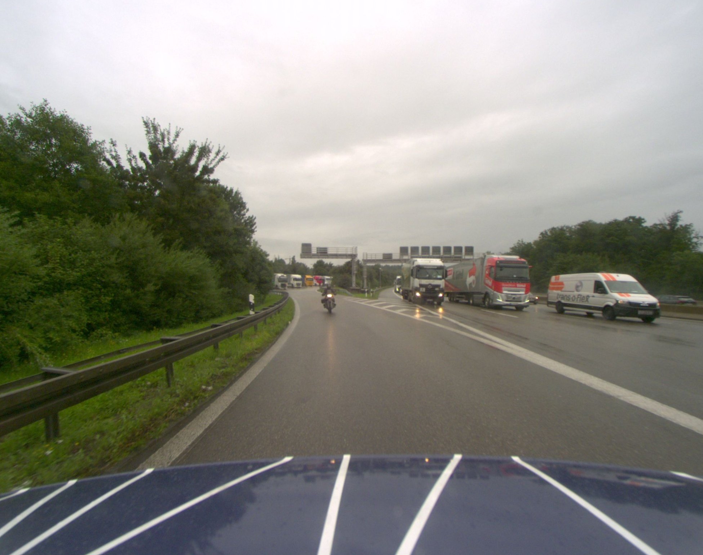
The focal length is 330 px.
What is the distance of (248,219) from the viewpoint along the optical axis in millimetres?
33432

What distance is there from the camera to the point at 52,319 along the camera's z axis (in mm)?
7487

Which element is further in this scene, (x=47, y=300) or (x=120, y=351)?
(x=47, y=300)

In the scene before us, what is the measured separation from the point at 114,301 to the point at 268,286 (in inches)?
1138

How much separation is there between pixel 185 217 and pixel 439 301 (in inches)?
762

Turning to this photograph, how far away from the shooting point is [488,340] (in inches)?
388

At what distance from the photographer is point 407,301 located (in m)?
31.7

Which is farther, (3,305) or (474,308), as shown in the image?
(474,308)

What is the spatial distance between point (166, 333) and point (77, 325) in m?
4.72

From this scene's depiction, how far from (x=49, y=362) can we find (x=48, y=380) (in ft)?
4.67

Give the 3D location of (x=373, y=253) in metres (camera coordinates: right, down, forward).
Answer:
(4.03, -4.26, 60.53)

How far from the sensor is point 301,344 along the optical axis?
9755 millimetres

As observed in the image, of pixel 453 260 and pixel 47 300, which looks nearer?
pixel 47 300

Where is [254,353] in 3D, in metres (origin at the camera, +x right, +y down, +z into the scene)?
(-2.40, 1.88, 8.00)

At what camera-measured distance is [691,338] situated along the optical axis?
432 inches

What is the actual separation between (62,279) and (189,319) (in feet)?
26.6

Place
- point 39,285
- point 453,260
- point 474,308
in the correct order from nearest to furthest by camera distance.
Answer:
point 39,285 < point 474,308 < point 453,260

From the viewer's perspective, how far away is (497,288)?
22556 millimetres

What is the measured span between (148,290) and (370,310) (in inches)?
487

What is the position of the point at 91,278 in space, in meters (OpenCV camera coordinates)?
(-8.54, 0.04, 10.69)

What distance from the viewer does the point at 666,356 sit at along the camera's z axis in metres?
7.70

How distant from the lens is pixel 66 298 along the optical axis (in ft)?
27.3

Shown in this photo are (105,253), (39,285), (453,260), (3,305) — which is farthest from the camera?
(453,260)
